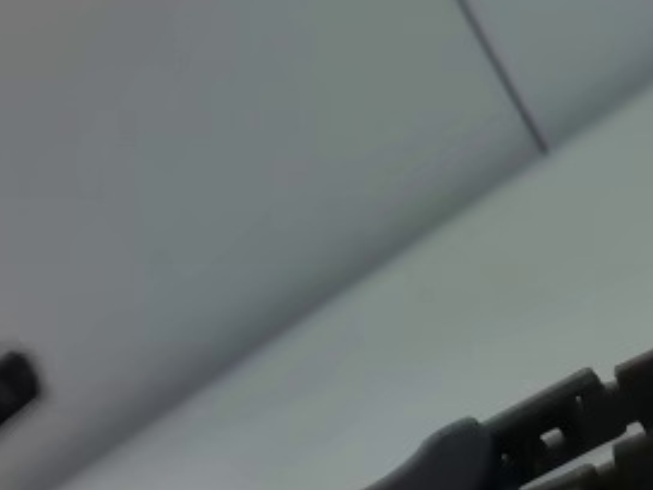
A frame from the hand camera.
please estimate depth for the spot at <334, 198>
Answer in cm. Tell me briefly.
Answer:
The depth of the spot at <334, 198> is 79.6 cm.
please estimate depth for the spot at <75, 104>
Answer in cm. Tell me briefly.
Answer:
The depth of the spot at <75, 104> is 74.0 cm.
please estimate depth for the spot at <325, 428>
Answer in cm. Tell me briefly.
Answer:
The depth of the spot at <325, 428> is 67.7 cm.
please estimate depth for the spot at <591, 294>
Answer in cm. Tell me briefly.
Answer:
The depth of the spot at <591, 294> is 64.3 cm.
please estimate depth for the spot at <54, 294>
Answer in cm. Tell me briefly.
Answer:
The depth of the spot at <54, 294> is 77.7 cm.
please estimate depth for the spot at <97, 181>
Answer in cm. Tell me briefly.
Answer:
The depth of the spot at <97, 181> is 75.9 cm.
